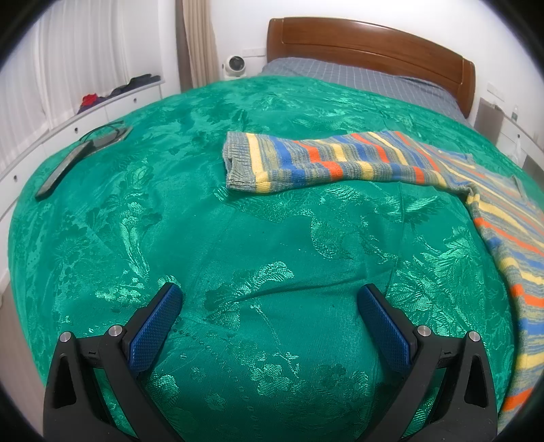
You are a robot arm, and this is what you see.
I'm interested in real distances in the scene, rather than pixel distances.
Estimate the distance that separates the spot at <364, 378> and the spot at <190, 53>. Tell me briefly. They're about 2182mm apart.
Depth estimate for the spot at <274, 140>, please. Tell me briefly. It's about 198mm away.
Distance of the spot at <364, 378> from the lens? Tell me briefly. Approximately 66mm.
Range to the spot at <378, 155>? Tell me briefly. It's roughly 180mm from the lens.
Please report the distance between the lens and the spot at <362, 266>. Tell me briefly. Roughly 104mm from the viewpoint.
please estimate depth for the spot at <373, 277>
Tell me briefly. Maybe 99mm.
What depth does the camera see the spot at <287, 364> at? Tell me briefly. Maybe 74mm.
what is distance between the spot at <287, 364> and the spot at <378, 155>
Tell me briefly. They're about 194mm apart.
